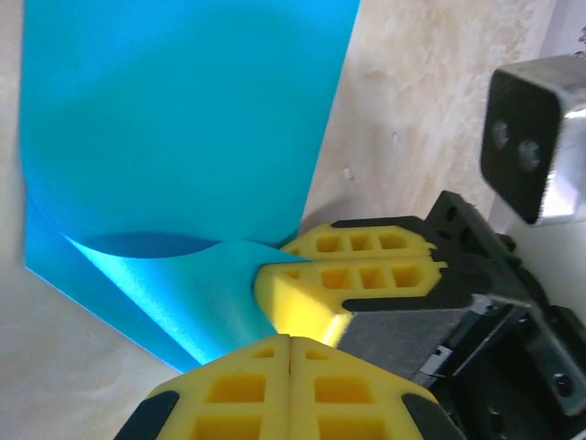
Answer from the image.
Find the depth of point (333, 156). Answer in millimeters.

159 millimeters.

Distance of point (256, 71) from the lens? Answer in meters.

0.11 meters.

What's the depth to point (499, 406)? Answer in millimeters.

112 millimeters.

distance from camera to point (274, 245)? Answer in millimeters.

140 millimeters.

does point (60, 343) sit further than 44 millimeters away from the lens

Yes.

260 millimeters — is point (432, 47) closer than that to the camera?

Yes.

